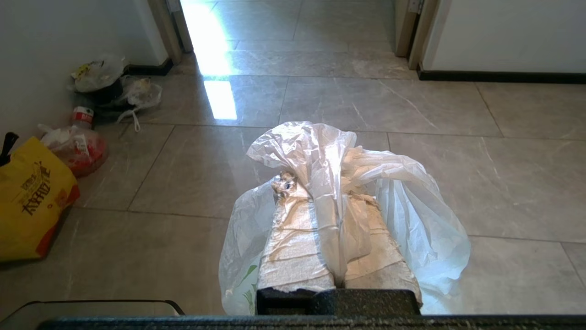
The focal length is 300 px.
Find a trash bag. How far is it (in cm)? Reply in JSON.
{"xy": [74, 142], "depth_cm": 96.8}
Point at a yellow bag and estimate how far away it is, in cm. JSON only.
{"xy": [39, 189], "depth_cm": 80.8}
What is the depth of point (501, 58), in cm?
125.6
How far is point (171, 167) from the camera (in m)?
1.04
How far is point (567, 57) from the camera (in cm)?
122.9
